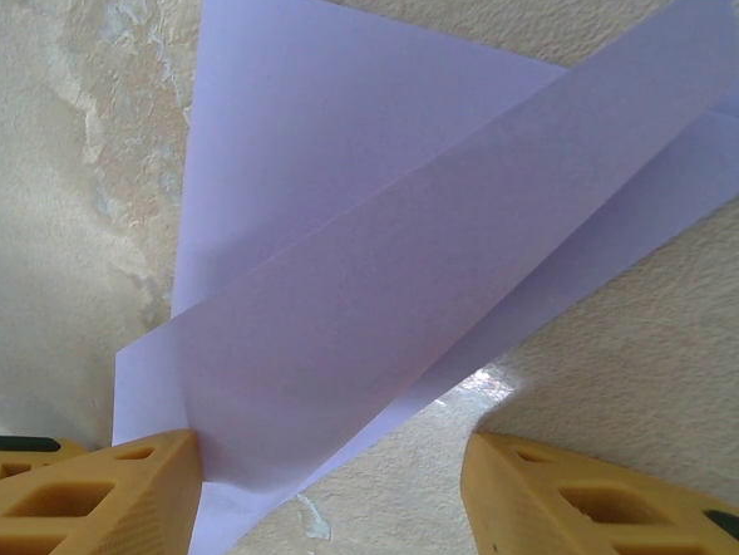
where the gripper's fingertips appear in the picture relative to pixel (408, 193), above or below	Below
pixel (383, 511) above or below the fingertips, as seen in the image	Below
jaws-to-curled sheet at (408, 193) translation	Right: 1 centimeter / up: 5 centimeters / forward: 0 centimeters
